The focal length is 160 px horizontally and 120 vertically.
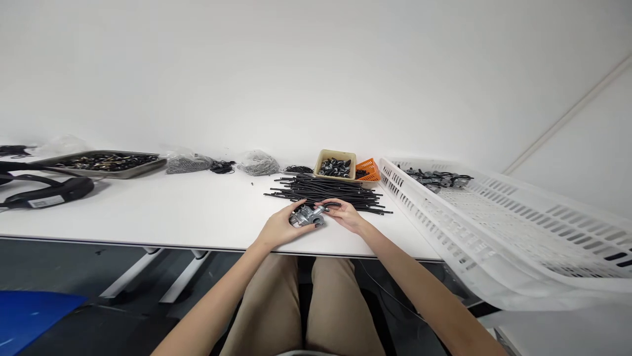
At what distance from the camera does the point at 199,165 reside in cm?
62.9

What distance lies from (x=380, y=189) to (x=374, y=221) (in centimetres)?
21.6

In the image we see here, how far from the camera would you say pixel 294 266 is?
0.525 m

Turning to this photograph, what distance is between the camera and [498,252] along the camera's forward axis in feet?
0.823

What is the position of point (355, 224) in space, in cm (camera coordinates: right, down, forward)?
(8.4, 14.8, 36.7)

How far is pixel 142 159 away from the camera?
2.061ft

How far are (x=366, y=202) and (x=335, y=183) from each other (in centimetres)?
13.4

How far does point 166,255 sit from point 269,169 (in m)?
0.997

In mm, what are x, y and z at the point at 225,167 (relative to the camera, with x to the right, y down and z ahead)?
(-394, -54, 656)

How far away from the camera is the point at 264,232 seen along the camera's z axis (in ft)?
1.065

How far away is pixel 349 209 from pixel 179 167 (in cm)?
66.9

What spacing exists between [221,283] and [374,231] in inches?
12.11

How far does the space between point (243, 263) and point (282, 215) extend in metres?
0.125

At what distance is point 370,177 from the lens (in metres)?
0.565

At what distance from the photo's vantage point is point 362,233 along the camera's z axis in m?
0.361

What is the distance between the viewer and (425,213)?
16.17 inches

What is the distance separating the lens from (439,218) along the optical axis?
36.8 centimetres

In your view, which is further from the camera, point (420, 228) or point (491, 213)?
point (491, 213)

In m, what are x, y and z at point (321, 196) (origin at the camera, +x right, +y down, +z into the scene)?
(0.005, 0.081, 0.497)
